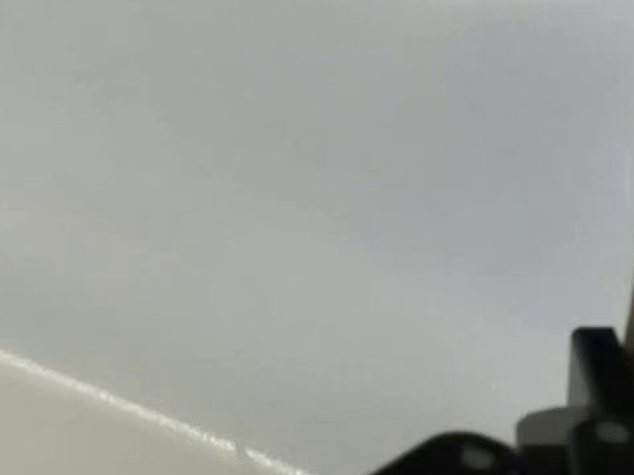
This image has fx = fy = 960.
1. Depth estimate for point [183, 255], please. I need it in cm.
Looks like 33.0 cm.
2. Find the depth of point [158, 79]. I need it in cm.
Roughly 34.9 cm from the viewpoint.
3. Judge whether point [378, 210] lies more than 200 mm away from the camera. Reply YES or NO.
YES.
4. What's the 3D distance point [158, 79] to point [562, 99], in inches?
About 5.5 in apart.
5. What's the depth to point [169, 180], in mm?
Its depth is about 338 mm.
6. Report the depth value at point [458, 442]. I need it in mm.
121 mm, roughly.
